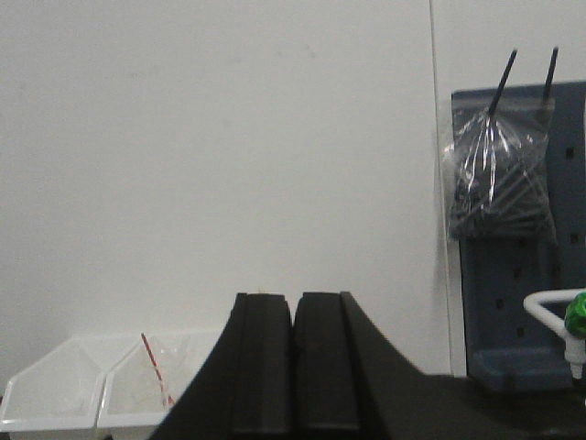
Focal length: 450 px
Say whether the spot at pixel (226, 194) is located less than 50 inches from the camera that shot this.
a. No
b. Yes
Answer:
b
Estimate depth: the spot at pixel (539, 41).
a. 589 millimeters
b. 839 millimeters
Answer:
b
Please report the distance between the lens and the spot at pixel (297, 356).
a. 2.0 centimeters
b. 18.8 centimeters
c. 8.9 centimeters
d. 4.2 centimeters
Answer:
c
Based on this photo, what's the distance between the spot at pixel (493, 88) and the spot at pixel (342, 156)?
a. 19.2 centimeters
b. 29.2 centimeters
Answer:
b
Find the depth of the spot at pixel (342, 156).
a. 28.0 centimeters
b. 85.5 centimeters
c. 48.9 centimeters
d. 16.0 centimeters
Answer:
b
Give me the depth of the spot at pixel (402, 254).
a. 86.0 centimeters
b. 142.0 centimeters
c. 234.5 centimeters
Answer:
a
